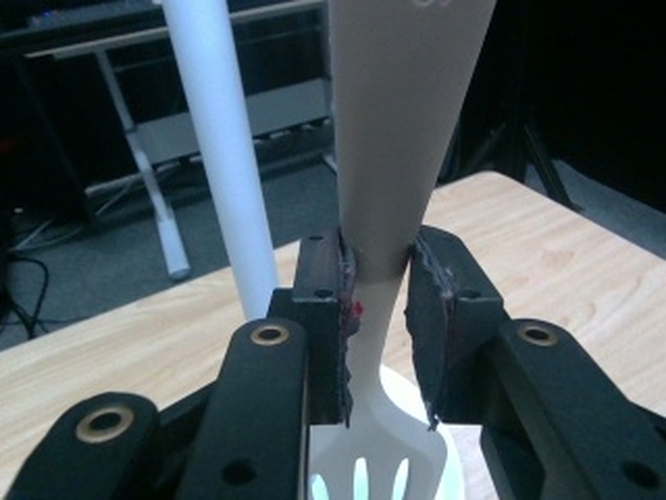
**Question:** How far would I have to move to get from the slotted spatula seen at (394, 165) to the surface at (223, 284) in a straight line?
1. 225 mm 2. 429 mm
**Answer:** 2

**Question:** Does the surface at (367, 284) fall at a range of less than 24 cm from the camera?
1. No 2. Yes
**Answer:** 2

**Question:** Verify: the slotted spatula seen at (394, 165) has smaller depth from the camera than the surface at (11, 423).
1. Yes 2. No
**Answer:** 1

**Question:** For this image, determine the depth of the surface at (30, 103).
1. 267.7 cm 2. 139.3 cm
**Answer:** 2

